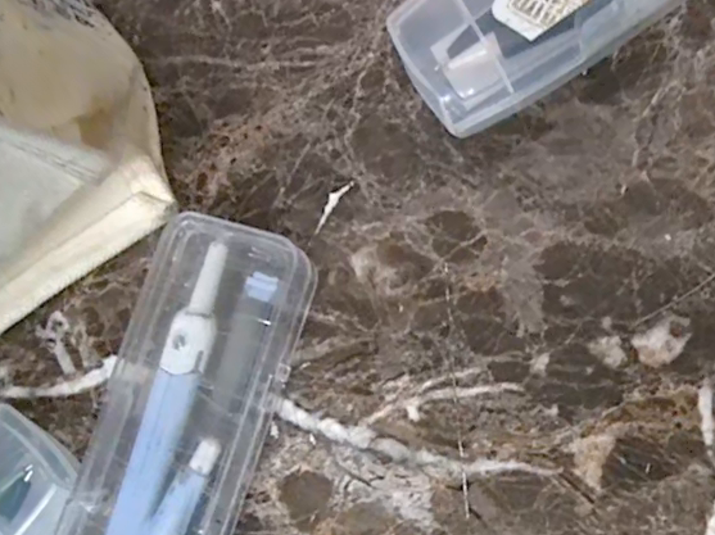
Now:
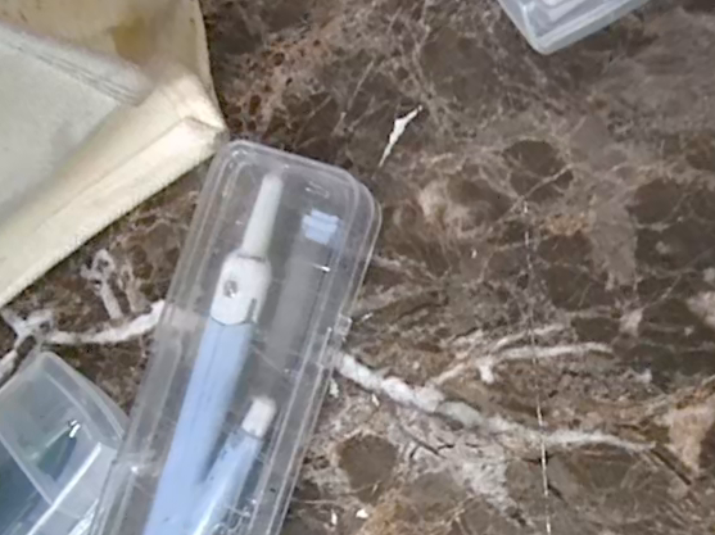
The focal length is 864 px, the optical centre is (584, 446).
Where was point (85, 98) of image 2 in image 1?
[53, 179]
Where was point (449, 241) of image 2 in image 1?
[379, 298]
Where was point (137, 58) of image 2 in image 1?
[99, 143]
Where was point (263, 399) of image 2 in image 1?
[209, 440]
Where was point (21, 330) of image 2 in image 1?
out of view
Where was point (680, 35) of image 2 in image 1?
[577, 122]
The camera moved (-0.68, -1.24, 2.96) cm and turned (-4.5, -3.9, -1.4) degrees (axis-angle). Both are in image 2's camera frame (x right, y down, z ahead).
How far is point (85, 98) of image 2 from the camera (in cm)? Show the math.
Same point in image 1: (53, 179)
Lens distortion: small, but non-square pixels can throw off triangulation
Depth ≈ 20.2 cm
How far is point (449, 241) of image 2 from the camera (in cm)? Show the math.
Same point in image 1: (379, 298)
Lens distortion: small, but non-square pixels can throw off triangulation
Depth ≈ 22.9 cm
